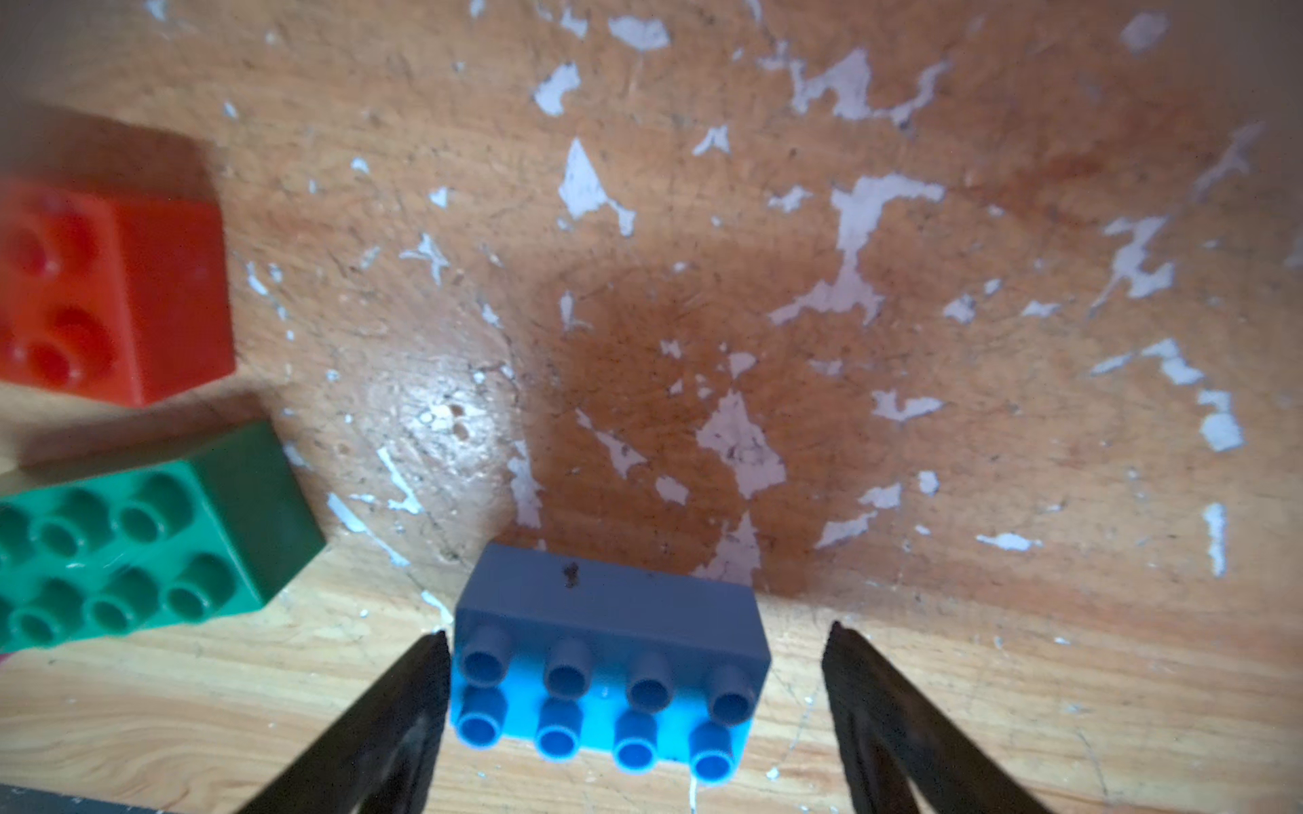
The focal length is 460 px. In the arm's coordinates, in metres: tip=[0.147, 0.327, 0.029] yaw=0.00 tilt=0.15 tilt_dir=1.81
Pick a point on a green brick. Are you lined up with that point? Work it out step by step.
Green brick: pixel (170, 532)
Going straight down, the gripper lands at: (641, 656)
Offset right in the picture ≈ -0.087 m
Offset up in the picture ≈ 0.029 m
Picture right, in the arm's axes = (cos(yaw), sin(yaw)) = (cos(0.00), sin(0.00)) = (1.000, 0.000)
Picture up, in the arm's axes = (-sin(yaw), cos(yaw)) = (0.000, 1.000)
Move = offset right * picture right + offset up * picture up = -0.087 * (1.000, 0.000) + 0.029 * (0.000, 1.000) = (-0.087, 0.029) m
Target = tip + move = (0.147, 0.327) + (-0.087, 0.029) = (0.060, 0.356) m
Distance to move = sqrt((-0.087)^2 + 0.029^2) = 0.092 m
Lined up (within 0.02 m)? 0.092 >= 0.02, so no
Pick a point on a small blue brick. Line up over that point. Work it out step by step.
Small blue brick: pixel (617, 659)
Going straight down, the gripper lands at: (641, 656)
Offset right in the picture ≈ -0.004 m
Offset up in the picture ≈ 0.005 m
Picture right, in the arm's axes = (cos(yaw), sin(yaw)) = (cos(0.00), sin(0.00)) = (1.000, 0.000)
Picture up, in the arm's axes = (-sin(yaw), cos(yaw)) = (0.000, 1.000)
Move = offset right * picture right + offset up * picture up = -0.004 * (1.000, 0.000) + 0.005 * (0.000, 1.000) = (-0.004, 0.005) m
Target = tip + move = (0.147, 0.327) + (-0.004, 0.005) = (0.143, 0.332) m
Distance to move = sqrt((-0.004)^2 + 0.005^2) = 0.006 m
Lined up already (within 0.02 m)? 0.006 < 0.02, so yes
